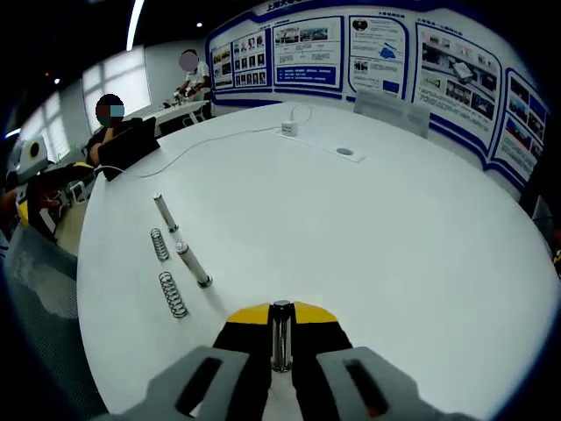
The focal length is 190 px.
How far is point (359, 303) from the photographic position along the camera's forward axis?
149 millimetres

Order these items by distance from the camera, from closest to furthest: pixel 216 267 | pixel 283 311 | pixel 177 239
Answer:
1. pixel 283 311
2. pixel 216 267
3. pixel 177 239

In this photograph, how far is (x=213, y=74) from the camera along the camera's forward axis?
3.162 meters

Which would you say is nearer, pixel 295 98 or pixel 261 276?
pixel 261 276

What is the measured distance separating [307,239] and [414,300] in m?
0.142

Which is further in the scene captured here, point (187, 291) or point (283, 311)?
point (187, 291)

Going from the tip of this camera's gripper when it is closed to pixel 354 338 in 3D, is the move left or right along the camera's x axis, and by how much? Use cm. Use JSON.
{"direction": "right", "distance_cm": 5.7}

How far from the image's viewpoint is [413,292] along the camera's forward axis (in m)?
0.149

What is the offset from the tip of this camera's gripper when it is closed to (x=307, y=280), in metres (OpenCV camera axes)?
(0.019, -0.001, 0.046)

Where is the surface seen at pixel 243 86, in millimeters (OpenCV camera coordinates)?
(-756, -2474, 2795)

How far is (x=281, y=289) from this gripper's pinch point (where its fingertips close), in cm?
4.0

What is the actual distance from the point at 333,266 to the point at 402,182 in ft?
0.815

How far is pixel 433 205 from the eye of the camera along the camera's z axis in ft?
0.830

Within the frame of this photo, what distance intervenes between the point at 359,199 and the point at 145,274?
31.1 cm

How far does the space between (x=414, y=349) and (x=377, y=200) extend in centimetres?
21.9

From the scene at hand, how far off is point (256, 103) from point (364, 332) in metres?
3.506

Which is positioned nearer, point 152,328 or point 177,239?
point 152,328

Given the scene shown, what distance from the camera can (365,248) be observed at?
19.7 cm

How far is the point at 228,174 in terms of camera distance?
1.058ft

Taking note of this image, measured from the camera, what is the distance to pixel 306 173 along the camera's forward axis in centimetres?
31.9

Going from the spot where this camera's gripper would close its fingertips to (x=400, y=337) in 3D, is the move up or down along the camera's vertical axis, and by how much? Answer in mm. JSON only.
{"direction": "down", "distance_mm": 48}

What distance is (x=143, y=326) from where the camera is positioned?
0.122 m

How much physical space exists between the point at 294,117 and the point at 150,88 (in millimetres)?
4305

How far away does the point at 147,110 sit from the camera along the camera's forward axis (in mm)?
2783

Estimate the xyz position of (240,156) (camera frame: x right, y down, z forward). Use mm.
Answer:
(-93, -133, 380)

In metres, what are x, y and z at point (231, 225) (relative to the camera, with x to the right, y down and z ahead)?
(-0.065, 0.010, 0.228)

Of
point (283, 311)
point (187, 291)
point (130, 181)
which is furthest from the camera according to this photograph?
point (130, 181)
